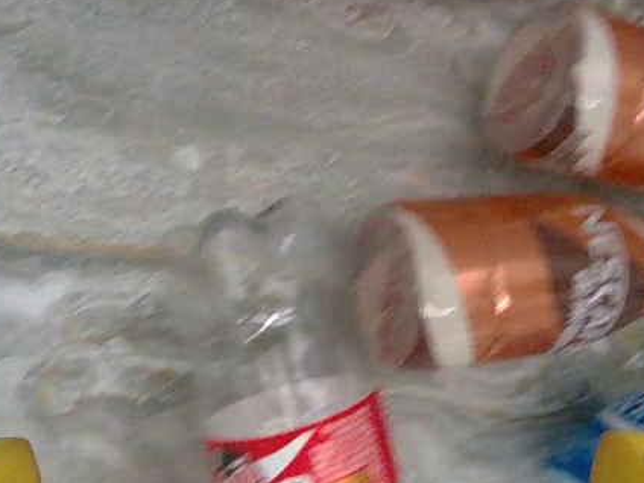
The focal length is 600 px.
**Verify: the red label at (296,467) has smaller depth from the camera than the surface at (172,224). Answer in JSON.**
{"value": true}

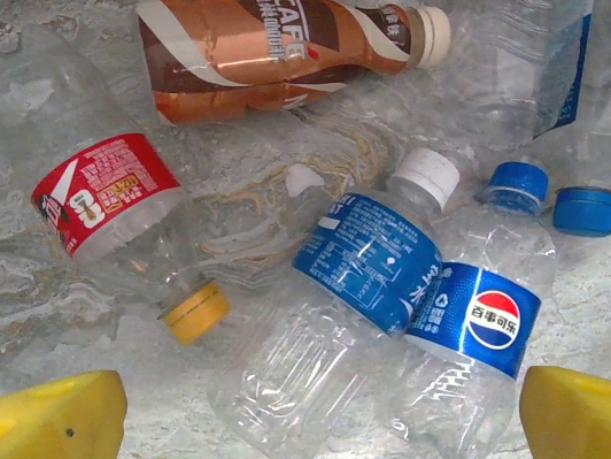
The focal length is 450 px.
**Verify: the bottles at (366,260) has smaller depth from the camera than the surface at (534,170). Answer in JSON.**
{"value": true}

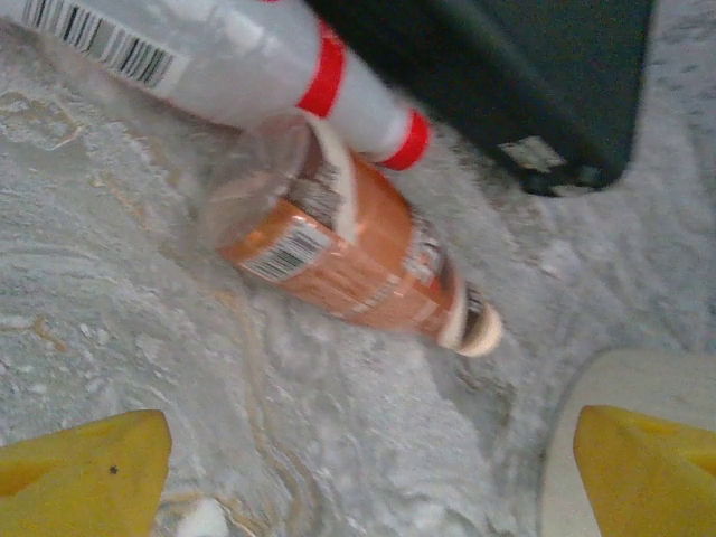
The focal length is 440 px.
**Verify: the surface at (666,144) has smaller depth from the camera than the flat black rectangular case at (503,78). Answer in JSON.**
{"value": false}

